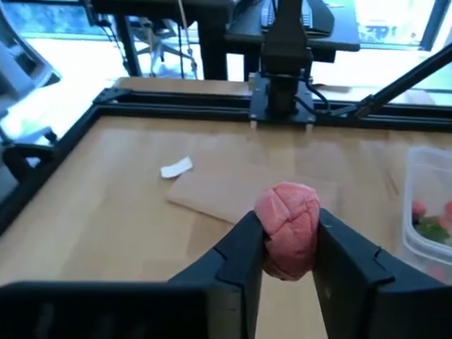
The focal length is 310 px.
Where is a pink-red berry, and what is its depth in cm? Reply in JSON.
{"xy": [287, 229], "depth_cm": 9.5}
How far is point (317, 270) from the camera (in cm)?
9.5
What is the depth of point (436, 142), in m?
0.56
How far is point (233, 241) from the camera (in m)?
0.08
